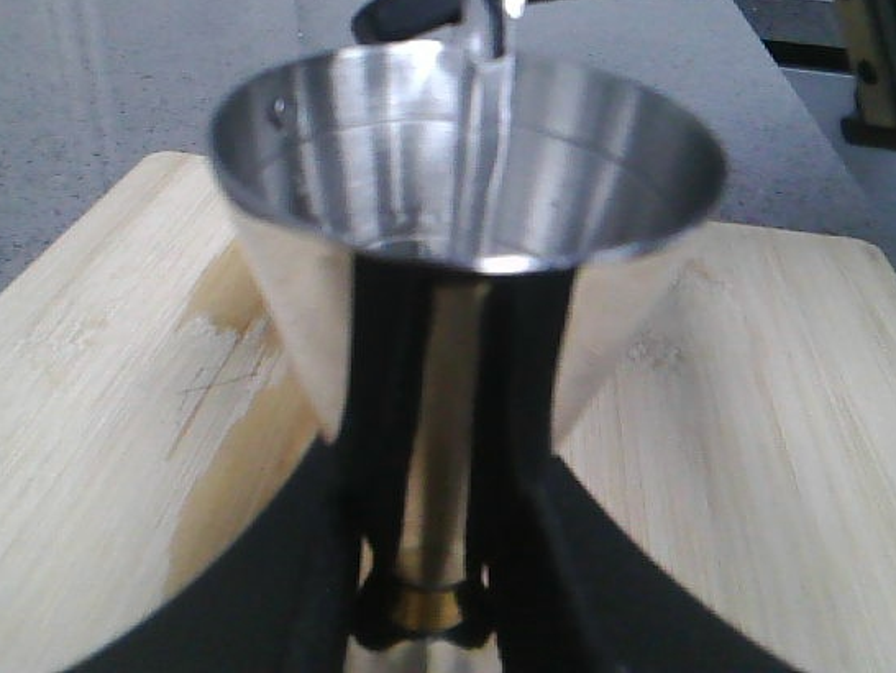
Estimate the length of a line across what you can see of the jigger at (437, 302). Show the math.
Physical span ≈ 6.7 cm
Edge pixels: (435, 640), (439, 42)
Span in the image = sqrt((439 - 435)^2 + (640 - 42)^2) = 598 px
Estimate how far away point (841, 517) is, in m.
0.188
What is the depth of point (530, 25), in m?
0.560
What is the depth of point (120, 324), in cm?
22.3
